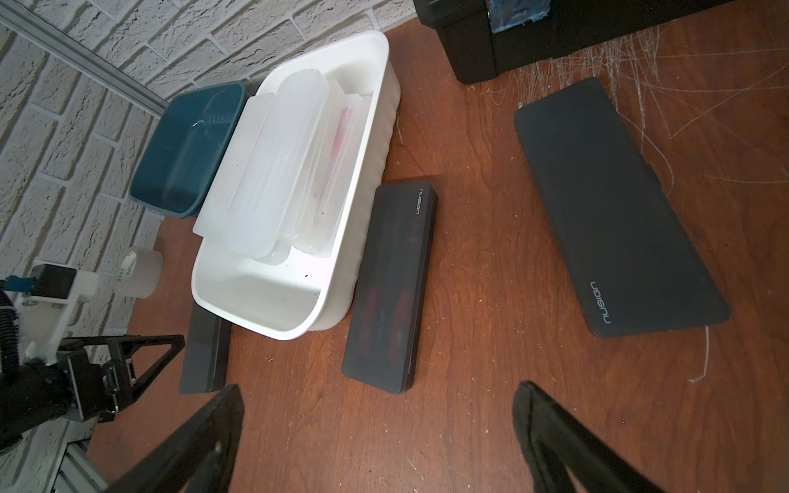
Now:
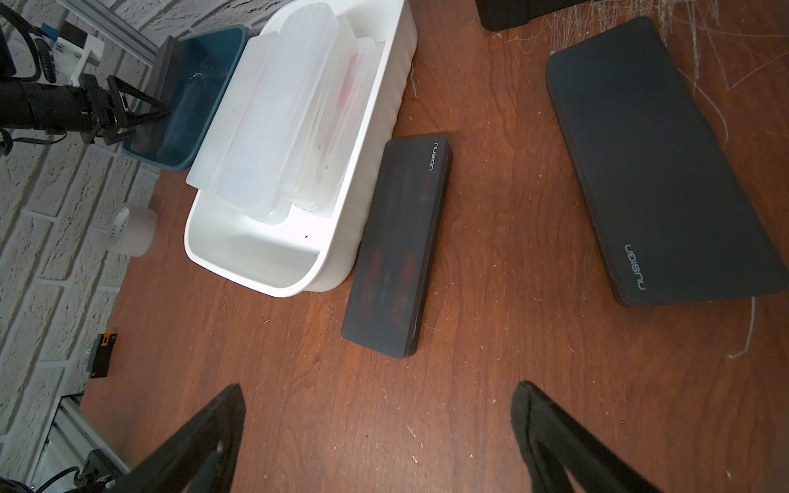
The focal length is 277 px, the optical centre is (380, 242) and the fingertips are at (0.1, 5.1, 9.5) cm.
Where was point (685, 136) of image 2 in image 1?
[634, 183]
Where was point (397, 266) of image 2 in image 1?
[392, 303]
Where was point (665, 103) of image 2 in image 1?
[616, 154]
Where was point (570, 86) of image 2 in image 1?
[535, 138]
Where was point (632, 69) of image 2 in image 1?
[586, 123]
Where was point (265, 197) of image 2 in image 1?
[267, 246]
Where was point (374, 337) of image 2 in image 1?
[372, 373]
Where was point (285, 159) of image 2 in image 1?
[285, 210]
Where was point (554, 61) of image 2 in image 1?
[520, 116]
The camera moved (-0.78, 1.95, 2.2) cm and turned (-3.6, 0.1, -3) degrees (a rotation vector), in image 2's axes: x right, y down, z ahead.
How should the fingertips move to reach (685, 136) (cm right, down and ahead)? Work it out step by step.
Same point in image 1: (634, 183)
Lens distortion: small
Corrected for the turn = (634, 183) rotated by (3.6, -0.1, 3) degrees = (640, 178)
Parallax in x = 640 - 685 = -45 px
Pixels from centre = 640 - 380 = 260 px
Depth = (focal length * move right - pixels from centre * move ahead) / parallax = (277 * (-0.78) - 260 * 2.2) / (-45) = (-216.06 - 572) / (-45) = -788.06 / (-45) = 17.5 cm
Right of the camera ~ 19.4 cm
Down from the camera ~ -6.3 cm
Offset = (right, down, depth) - fingertips = (19.4, -6.3, 17.5) - (0.1, 5.1, 9.5) = (19.3, -11.4, 8.0) cm
If I closed now, would that point be between the fingertips? no
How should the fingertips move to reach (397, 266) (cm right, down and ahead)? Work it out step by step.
Same point in image 1: (392, 303)
Lens distortion: small, but non-square pixels can throw off triangulation
Depth ~ 24.9 cm
Right of the camera ~ 1.6 cm
Down from the camera ~ 2.0 cm
Offset = (right, down, depth) - fingertips = (1.6, 2.0, 24.9) - (0.1, 5.1, 9.5) = (1.5, -3.1, 15.4) cm
If I closed now, would that point be between the fingertips? no
